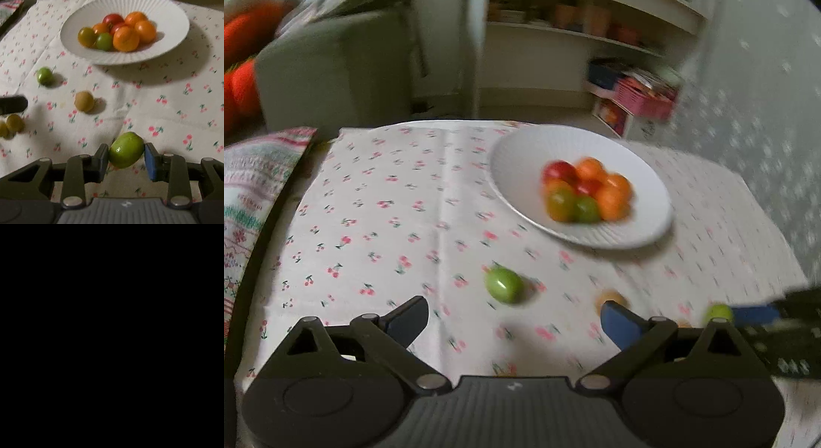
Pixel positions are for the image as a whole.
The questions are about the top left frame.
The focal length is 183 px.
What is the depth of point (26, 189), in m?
0.057
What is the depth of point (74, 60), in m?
0.293
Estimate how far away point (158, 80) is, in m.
0.252
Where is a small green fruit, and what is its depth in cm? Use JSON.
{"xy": [45, 76], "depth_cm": 25.4}
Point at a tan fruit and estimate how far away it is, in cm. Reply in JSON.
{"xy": [84, 101], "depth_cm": 22.1}
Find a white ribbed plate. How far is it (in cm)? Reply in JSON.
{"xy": [83, 10], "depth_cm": 31.0}
